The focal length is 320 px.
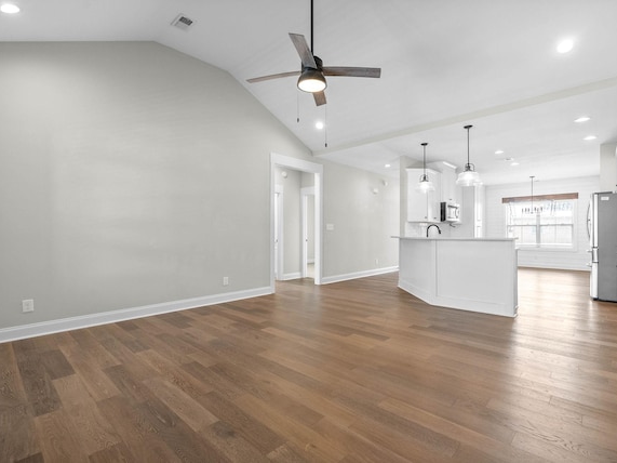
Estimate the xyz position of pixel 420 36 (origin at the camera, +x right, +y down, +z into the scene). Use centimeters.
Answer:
(129, -223, 359)

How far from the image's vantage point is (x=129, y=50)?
4253mm

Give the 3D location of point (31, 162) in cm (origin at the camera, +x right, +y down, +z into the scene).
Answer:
(-300, -75, 360)

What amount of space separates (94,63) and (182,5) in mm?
1292

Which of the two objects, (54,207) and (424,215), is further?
(424,215)

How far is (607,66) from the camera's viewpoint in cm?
339

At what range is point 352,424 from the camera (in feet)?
5.92

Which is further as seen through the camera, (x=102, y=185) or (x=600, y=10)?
(x=102, y=185)

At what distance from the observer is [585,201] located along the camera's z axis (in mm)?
8817

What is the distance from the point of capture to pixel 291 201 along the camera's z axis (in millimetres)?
7858

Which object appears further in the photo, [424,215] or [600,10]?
[424,215]

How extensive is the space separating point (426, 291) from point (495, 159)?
4.04 meters

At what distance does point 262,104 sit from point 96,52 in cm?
246

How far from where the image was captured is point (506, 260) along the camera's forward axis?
3.95 meters

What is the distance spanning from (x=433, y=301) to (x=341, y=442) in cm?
344

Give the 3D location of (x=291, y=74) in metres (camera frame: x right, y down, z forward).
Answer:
(-0.16, -1.50, 3.04)

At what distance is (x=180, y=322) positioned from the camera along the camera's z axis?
4.01 meters

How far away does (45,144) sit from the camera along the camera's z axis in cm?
367

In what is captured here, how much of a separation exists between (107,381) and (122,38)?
4024mm

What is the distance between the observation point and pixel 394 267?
30.0ft

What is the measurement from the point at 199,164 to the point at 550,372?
4.82 meters

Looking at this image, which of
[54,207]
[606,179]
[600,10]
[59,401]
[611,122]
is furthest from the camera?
[606,179]

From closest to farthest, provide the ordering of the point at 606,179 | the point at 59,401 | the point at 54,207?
the point at 59,401, the point at 54,207, the point at 606,179
